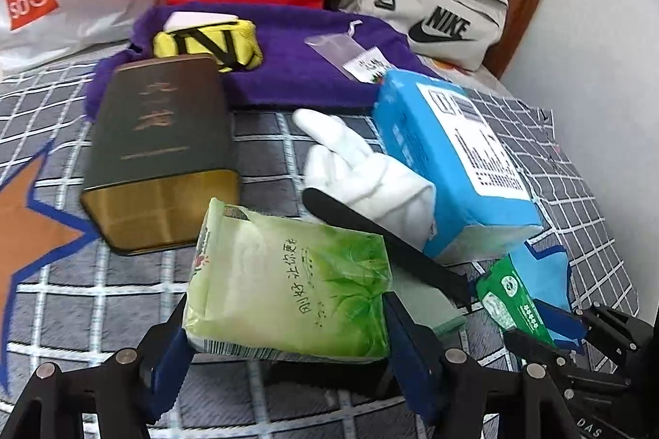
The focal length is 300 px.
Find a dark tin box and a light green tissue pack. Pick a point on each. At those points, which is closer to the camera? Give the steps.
Dark tin box: at (159, 153), depth ≈ 12.4 cm
Light green tissue pack: at (289, 285), depth ≈ 9.5 cm
Comparison: 9.5 < 12.4
Closer to the camera: light green tissue pack
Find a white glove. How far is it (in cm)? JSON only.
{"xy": [358, 168], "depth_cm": 18.7}
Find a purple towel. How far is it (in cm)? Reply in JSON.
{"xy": [295, 75], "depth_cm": 22.7}
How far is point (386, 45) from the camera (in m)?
0.34
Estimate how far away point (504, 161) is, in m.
0.18
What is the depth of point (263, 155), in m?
0.22
